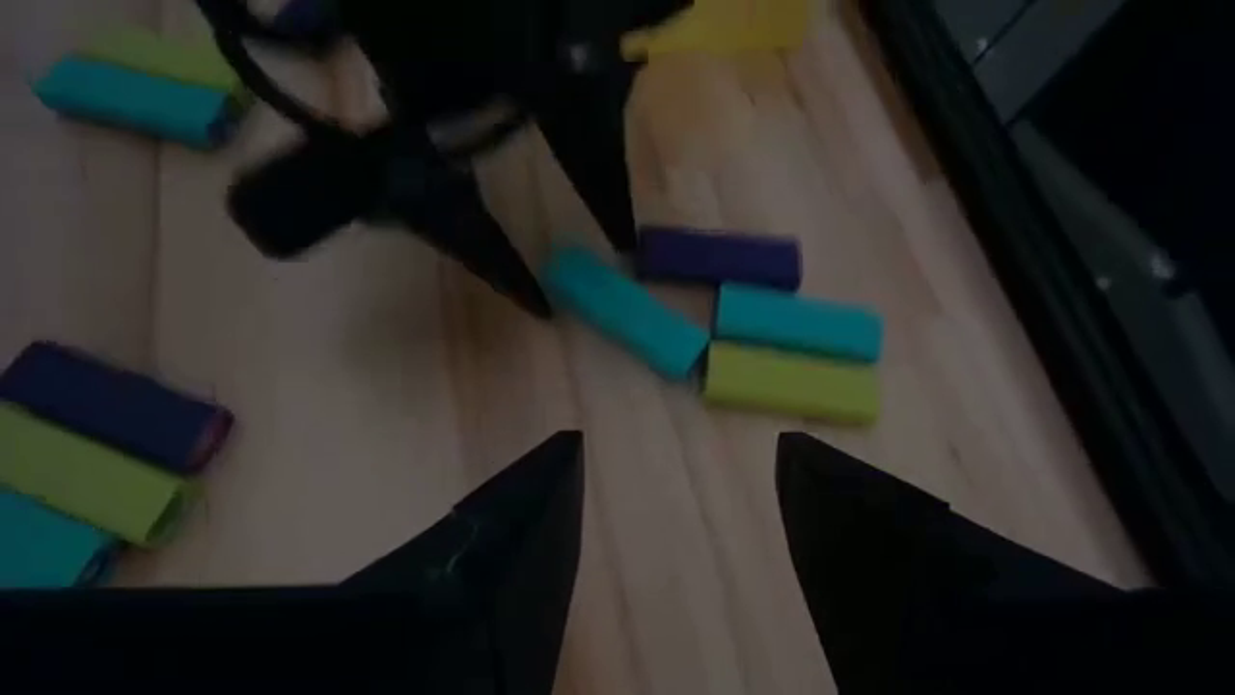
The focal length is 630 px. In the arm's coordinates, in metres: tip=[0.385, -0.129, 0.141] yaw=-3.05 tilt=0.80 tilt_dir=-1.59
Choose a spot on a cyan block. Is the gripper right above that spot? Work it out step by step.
Cyan block: pixel (765, 317)
Spot straight below the gripper: (607, 558)
Error right in the picture ≈ 0.065 m
Error up in the picture ≈ 0.100 m
Picture right, in the arm's axes = (cos(yaw), sin(yaw)) = (cos(-3.05), sin(-3.05)) = (-0.996, -0.091)
Picture up, in the arm's axes = (-sin(yaw), cos(yaw)) = (0.091, -0.996)
Move = error right × picture right + error up × picture up = 0.065 × (-0.996, -0.091) + 0.100 × (0.091, -0.996) = (-0.056, -0.106) m
Target = tip + move = (0.385, -0.129) + (-0.056, -0.106) = (0.329, -0.235) m
Length of the move = √((-0.056)² + (-0.106)²) = 0.120 m
Lined up (within 0.02 m)? 0.120 ≥ 0.02, so no
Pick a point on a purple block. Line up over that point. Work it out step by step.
Purple block: pixel (684, 253)
Spot straight below the gripper: (607, 558)
Error right in the picture ≈ 0.031 m
Error up in the picture ≈ 0.130 m
Picture right, in the arm's axes = (cos(yaw), sin(yaw)) = (cos(-3.05), sin(-3.05)) = (-0.996, -0.091)
Picture up, in the arm's axes = (-sin(yaw), cos(yaw)) = (0.091, -0.996)
Move = error right × picture right + error up × picture up = 0.031 × (-0.996, -0.091) + 0.130 × (0.091, -0.996) = (-0.019, -0.132) m
Target = tip + move = (0.385, -0.129) + (-0.019, -0.132) = (0.366, -0.261) m
Length of the move = √((-0.019)² + (-0.132)²) = 0.133 m
Already lined up (within 0.02 m)? 0.133 ≥ 0.02, so no
